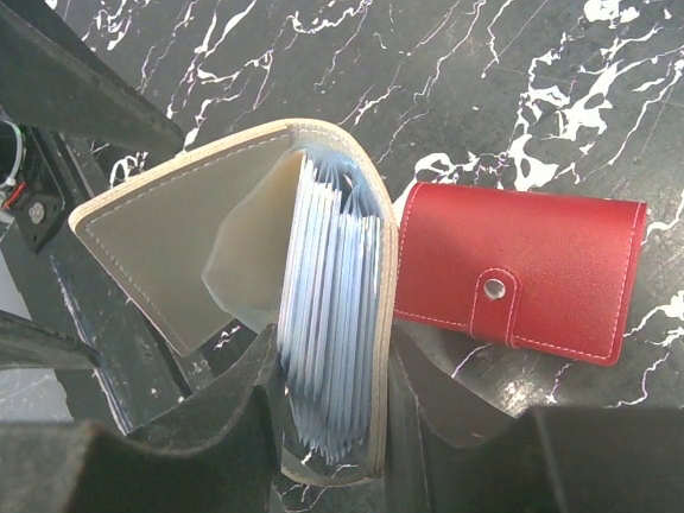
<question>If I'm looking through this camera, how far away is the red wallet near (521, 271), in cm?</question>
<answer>22.3</answer>
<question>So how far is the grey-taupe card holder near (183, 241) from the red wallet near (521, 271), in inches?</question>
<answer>5.7</answer>
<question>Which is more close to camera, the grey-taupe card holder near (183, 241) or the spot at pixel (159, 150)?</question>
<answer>grey-taupe card holder near (183, 241)</answer>
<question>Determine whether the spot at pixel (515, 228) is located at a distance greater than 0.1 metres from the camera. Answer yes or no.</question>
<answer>Yes</answer>
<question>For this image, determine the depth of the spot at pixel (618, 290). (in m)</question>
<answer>0.203</answer>
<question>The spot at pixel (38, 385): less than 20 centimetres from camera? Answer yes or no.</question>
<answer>No</answer>
